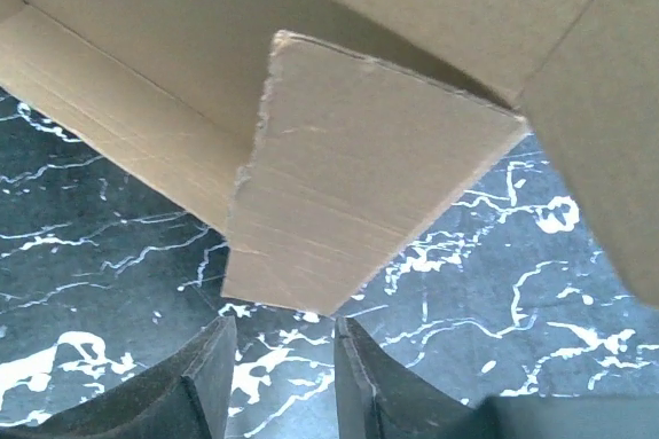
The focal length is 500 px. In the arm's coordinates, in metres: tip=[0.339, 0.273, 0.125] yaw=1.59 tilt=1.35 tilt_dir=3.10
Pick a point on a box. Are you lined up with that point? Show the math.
Box: pixel (308, 109)
Where the gripper would land if it went straight down: (231, 400)
Offset right in the picture ~ -0.005 m, after correcting for the viewing angle (in raw pixels, the point is right of the landing spot)
Offset up in the picture ~ 0.039 m
Picture right, in the arm's axes = (cos(yaw), sin(yaw)) = (cos(1.59), sin(1.59)) = (-0.019, 1.000)
Picture up, in the arm's axes = (-sin(yaw), cos(yaw)) = (-1.000, -0.019)
Move = offset right * picture right + offset up * picture up = -0.005 * (-0.019, 1.000) + 0.039 * (-1.000, -0.019) = (-0.039, -0.006) m
New position = tip + move = (0.339, 0.273) + (-0.039, -0.006) = (0.300, 0.267) m
Length of the move = sqrt((-0.039)**2 + (-0.006)**2) = 0.039 m
Lined up (within 0.02 m)? 0.039 >= 0.02, so no
